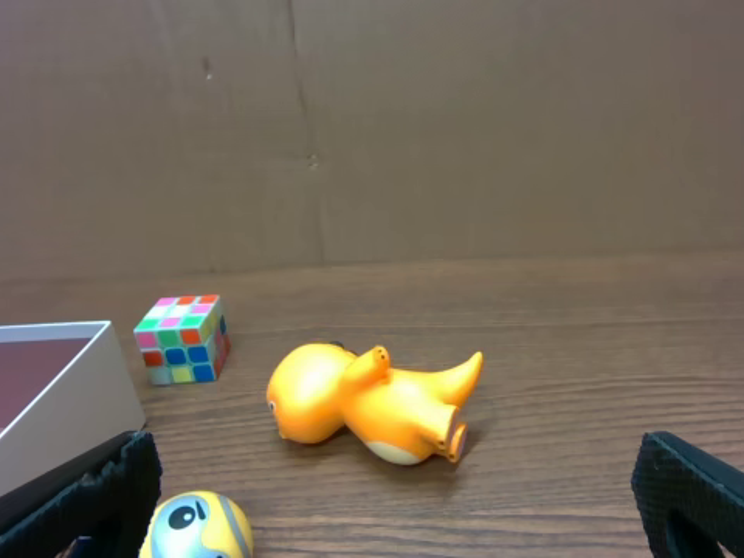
### Looking at the image, how far left or right of the fingertips is the colour-tiled puzzle cube in centimeters?
Left by 17.1 centimeters

### Q: lateral offset of the orange dinosaur toy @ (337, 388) from the end effector's fingertips. Answer in centimeters.
Left by 3.5 centimeters

### Forward gap along the tool axis between gripper tips and the colour-tiled puzzle cube in centimeters?
28.1 centimeters

### What's the forward offset of the orange dinosaur toy from the fingertips along the tool axis in centimeters?
19.8 centimeters

